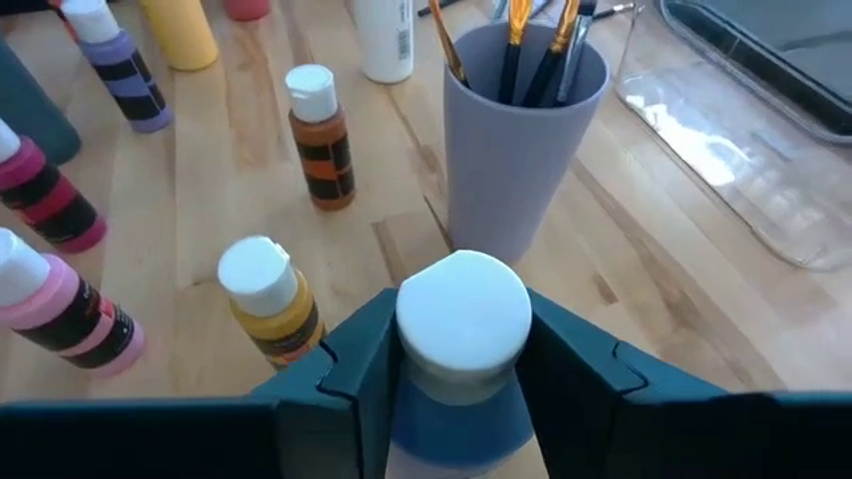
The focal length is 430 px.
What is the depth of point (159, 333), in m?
0.26
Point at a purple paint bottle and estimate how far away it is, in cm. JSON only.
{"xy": [108, 47], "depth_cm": 30.4}
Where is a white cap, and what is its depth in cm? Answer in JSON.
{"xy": [462, 301], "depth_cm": 9.1}
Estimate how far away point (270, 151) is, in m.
0.35
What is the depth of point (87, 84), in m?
0.40
